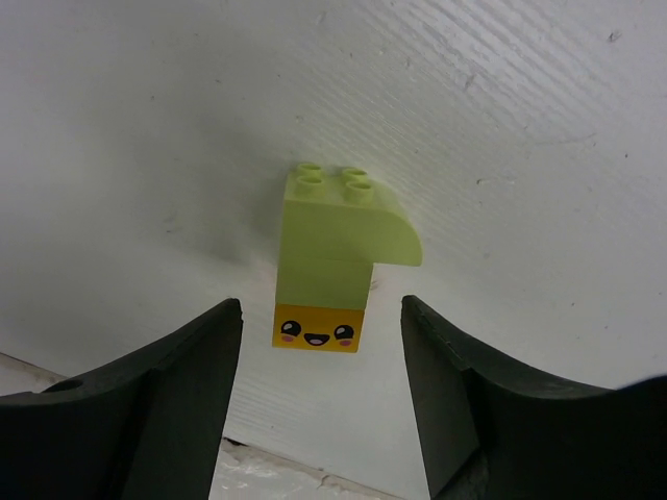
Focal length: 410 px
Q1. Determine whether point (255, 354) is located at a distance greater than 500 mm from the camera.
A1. No.

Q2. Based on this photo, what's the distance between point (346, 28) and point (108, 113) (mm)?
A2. They're about 85 mm apart.

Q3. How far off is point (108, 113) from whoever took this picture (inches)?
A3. Close to 5.5 in.

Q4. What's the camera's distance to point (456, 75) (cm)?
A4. 14.1 cm, roughly.

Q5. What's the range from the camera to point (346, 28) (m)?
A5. I'd estimate 0.132 m.

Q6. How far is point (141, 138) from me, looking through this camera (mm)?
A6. Around 143 mm.

